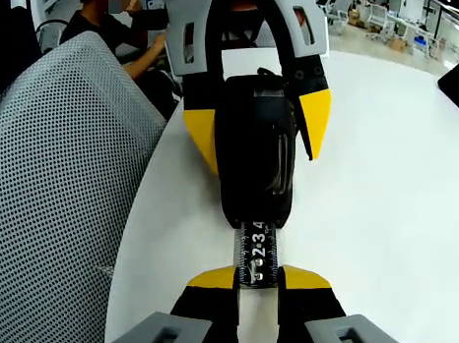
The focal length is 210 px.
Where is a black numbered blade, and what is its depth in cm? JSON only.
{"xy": [258, 238], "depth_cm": 13.0}
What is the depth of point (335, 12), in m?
2.913
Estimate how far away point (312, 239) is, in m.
0.140
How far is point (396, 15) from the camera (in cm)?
275.8
